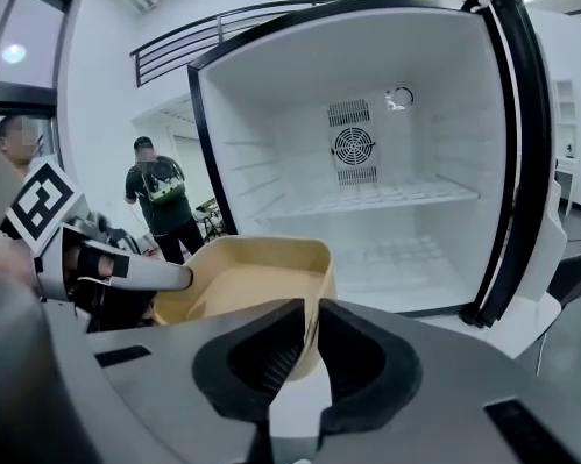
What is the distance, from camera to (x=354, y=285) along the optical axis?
32.6 centimetres

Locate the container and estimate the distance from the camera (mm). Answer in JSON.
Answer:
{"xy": [243, 295], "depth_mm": 173}

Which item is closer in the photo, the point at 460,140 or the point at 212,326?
the point at 212,326

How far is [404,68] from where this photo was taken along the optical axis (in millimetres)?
198

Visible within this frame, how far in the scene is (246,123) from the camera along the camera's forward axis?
277mm

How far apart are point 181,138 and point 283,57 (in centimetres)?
469.9

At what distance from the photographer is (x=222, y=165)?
236 mm

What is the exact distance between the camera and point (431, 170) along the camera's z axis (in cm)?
29.6

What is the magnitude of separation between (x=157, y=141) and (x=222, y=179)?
3916 mm

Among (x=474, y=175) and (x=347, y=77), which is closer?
(x=474, y=175)

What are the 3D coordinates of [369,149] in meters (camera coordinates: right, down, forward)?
(0.166, -0.175, 0.325)

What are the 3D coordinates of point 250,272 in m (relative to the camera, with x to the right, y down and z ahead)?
(-0.045, 0.046, 0.197)

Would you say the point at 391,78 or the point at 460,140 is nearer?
the point at 460,140

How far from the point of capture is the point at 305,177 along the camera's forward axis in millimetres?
407

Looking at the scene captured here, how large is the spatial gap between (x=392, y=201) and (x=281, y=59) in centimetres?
25.9

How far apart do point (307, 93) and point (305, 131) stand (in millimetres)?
86

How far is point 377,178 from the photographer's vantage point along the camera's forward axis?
1.158ft

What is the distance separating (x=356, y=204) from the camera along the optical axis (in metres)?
0.248
